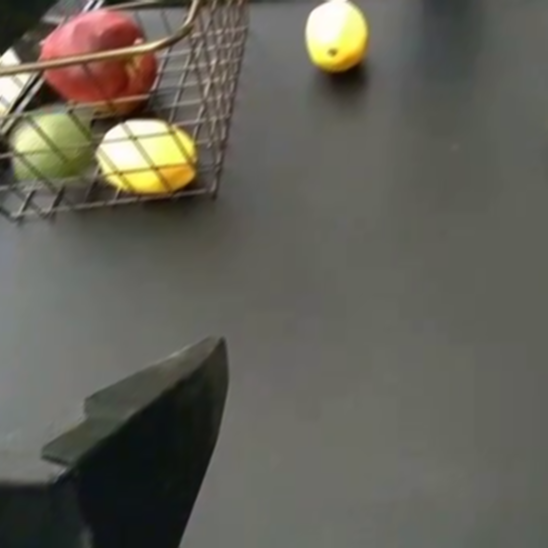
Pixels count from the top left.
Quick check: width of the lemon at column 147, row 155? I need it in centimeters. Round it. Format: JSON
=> {"estimate_cm": 5}
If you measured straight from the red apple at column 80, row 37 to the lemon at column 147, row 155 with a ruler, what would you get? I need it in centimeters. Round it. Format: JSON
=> {"estimate_cm": 14}
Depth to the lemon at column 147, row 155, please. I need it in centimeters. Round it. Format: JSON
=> {"estimate_cm": 35}
